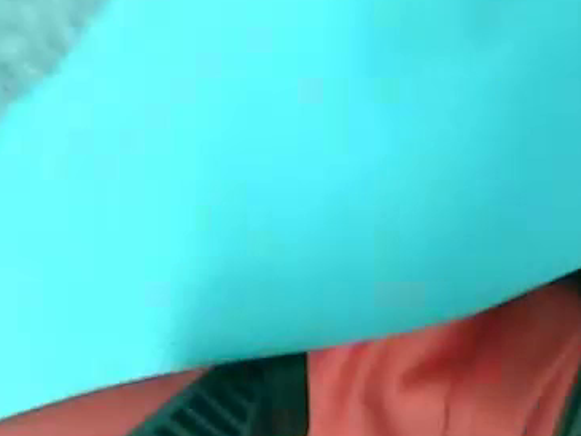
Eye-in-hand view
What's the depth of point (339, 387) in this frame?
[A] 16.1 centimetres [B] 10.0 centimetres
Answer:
A
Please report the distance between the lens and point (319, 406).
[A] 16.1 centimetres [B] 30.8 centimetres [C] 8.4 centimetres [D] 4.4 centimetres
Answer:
A
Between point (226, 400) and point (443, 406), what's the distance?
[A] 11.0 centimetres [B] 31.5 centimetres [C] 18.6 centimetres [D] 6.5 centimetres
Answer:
D
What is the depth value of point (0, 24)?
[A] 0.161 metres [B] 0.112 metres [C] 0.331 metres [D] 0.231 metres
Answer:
A
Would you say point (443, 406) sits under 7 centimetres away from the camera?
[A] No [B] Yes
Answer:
A
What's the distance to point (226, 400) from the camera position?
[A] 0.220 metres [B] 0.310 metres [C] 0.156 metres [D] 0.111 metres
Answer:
D
